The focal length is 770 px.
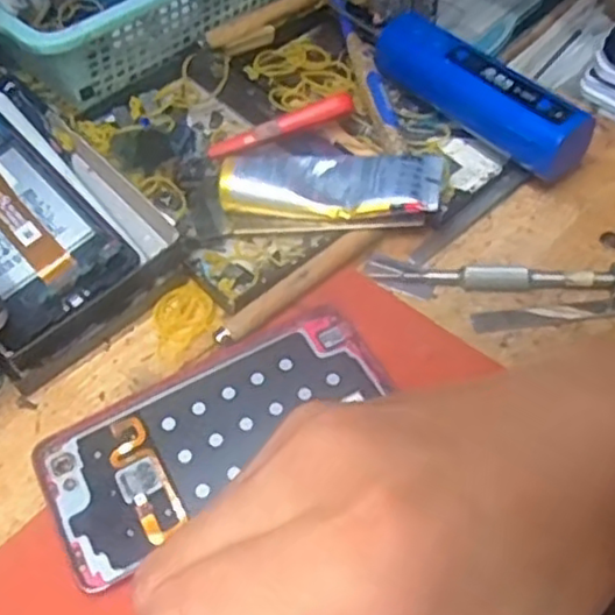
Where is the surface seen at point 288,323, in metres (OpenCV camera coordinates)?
(-0.009, 0.008, 0.376)

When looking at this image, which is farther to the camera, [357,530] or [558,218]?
[558,218]

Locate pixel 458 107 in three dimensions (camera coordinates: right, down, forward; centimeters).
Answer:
(8.3, -10.9, 42.0)

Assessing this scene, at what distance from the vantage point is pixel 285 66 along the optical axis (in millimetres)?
473

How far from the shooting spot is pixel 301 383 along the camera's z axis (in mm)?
359

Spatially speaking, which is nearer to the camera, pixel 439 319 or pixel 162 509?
pixel 162 509

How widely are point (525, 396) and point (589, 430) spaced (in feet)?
0.06

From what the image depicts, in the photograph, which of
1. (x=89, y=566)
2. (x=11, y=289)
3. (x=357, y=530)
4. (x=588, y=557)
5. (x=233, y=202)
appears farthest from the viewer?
(x=233, y=202)

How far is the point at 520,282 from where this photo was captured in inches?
15.06

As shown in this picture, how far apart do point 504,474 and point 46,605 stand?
8.37 inches

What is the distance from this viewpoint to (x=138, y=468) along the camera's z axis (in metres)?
0.34

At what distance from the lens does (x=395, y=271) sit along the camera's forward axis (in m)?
0.40

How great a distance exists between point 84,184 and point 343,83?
17.1 centimetres

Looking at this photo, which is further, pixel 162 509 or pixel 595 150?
pixel 595 150

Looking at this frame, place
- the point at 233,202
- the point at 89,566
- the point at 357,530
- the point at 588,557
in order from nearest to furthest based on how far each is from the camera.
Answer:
the point at 357,530
the point at 588,557
the point at 89,566
the point at 233,202

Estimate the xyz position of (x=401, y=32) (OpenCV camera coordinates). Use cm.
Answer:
(5.3, -15.6, 43.3)

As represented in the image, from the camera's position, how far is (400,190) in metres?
0.38

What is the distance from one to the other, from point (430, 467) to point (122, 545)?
0.629 ft

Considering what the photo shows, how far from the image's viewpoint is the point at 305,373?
1.187 feet

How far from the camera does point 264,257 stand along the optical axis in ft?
1.31

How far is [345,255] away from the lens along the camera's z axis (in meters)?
0.39

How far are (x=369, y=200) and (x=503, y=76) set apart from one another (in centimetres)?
10.3

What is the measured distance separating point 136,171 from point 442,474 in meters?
0.30
